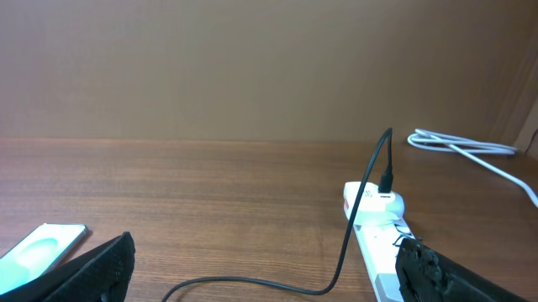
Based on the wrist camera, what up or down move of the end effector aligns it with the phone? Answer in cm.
17.4cm down
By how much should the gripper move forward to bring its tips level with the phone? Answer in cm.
17.2cm
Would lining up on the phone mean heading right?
No
